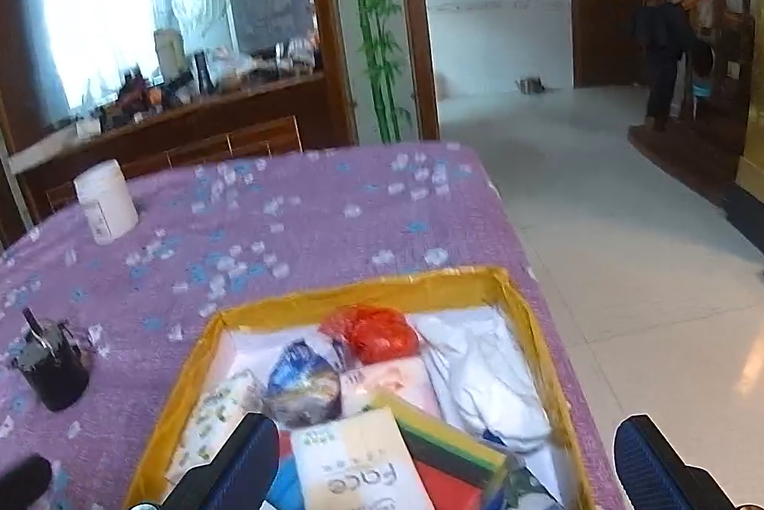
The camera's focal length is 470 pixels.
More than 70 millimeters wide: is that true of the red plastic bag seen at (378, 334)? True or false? false
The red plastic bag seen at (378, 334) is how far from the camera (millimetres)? The red plastic bag seen at (378, 334) sits about 296 millimeters away.
